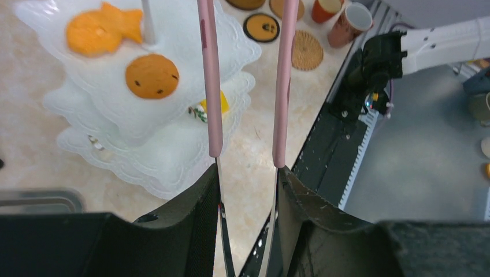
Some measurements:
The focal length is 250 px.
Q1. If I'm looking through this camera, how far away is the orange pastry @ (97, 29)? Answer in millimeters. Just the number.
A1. 198

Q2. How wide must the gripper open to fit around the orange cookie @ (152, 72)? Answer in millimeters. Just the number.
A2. 44

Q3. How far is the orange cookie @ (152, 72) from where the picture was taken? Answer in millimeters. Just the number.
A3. 212

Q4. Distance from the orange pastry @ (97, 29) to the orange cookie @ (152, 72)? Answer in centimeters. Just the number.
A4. 5.2

